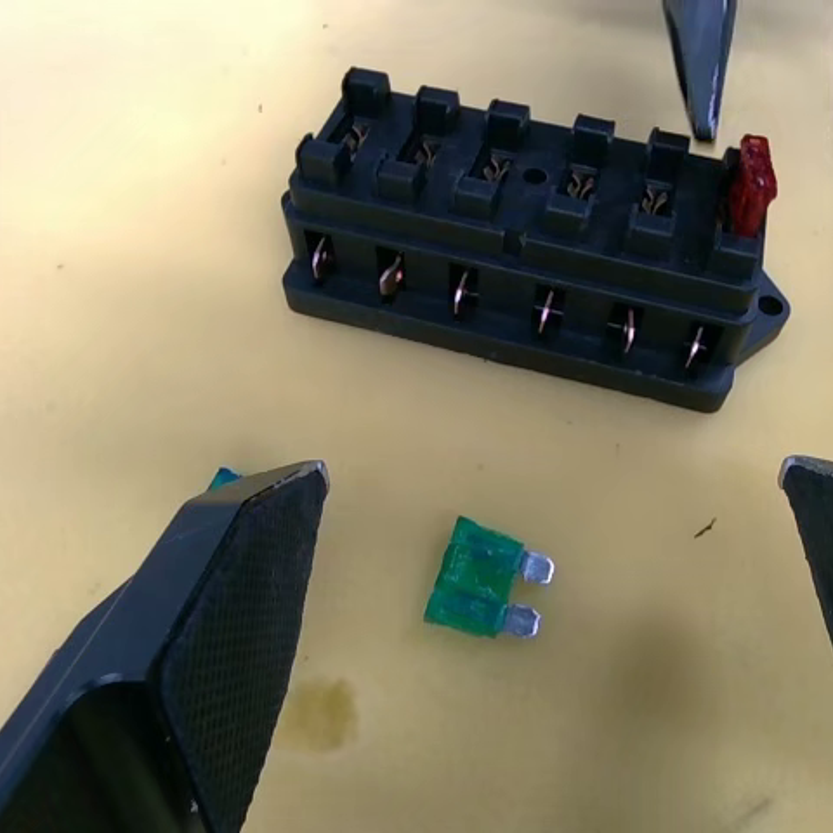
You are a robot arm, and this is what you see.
Operator: Is the black fuse box at pixel (571,252) or the red fuse at pixel (754,190) bigger in real life?
Robot: the black fuse box
Operator: Left or right: which way does the red fuse at pixel (754,190) travel to reach the black fuse box at pixel (571,252) in this shot?
Robot: left
Operator: The red fuse at pixel (754,190) is the target. Which way does the green fuse at pixel (483,559) have to move in the image to reach it, right or left?
Robot: right
Operator: Which direction in the image, down or up, should the red fuse at pixel (754,190) be moved toward the green fuse at pixel (483,559)?
Robot: down
Operator: Which way in the image, up or down, should the robot move the green fuse at pixel (483,559) to put it at the black fuse box at pixel (571,252)?
Robot: up
